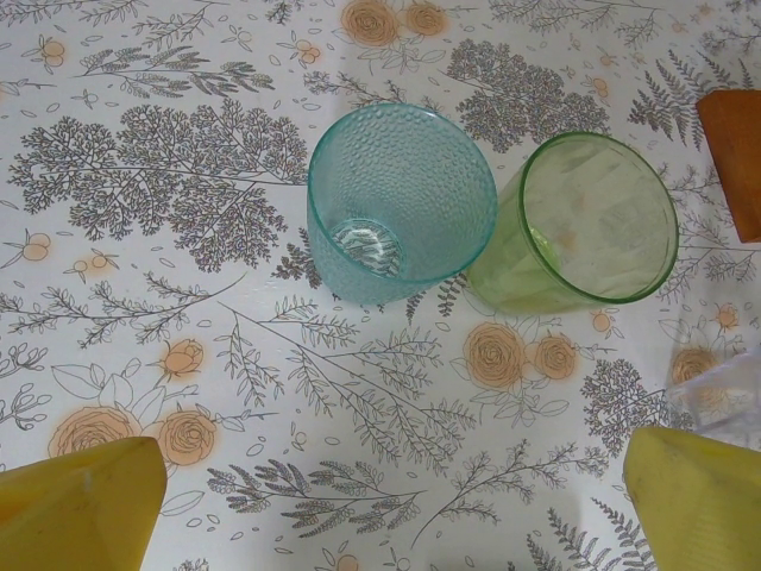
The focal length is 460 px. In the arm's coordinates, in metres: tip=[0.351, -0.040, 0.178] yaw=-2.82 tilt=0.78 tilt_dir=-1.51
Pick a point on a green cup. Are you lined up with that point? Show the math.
Green cup: at (584, 220)
Going straight down, the gripper lands at: (318, 438)
Gap right in the picture ≈ 0.142 m
Gap up in the picture ≈ 0.115 m
Picture right, in the arm's axes = (cos(yaw), sin(yaw)) = (cos(-2.82), sin(-2.82)) = (-0.949, -0.316)
Picture up, in the arm's axes = (-sin(yaw), cos(yaw)) = (0.316, -0.949)
Move = gap right × picture right + gap up × picture up = 0.142 × (-0.949, -0.316) + 0.115 × (0.316, -0.949) = (-0.098, -0.154) m
New position = tip + move = (0.351, -0.040) + (-0.098, -0.154) = (0.253, -0.194) m
Distance to move = √((-0.098)² + (-0.154)²) = 0.183 m
Lined up (within 0.02 m)? 0.183 ≥ 0.02, so no
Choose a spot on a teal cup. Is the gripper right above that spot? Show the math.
Teal cup: at (398, 204)
Going straight down, the gripper lands at: (318, 438)
Gap right in the picture ≈ 0.037 m
Gap up in the picture ≈ 0.123 m
Picture right, in the arm's axes = (cos(yaw), sin(yaw)) = (cos(-2.82), sin(-2.82)) = (-0.949, -0.316)
Picture up, in the arm's axes = (-sin(yaw), cos(yaw)) = (0.316, -0.949)
Move = gap right × picture right + gap up × picture up = 0.037 × (-0.949, -0.316) + 0.123 × (0.316, -0.949) = (0.004, -0.128) m
New position = tip + move = (0.351, -0.040) + (0.004, -0.128) = (0.355, -0.168) m
Distance to move = √(0.004² + (-0.128)²) = 0.128 m
Lined up (within 0.02 m)? 0.128 ≥ 0.02, so no
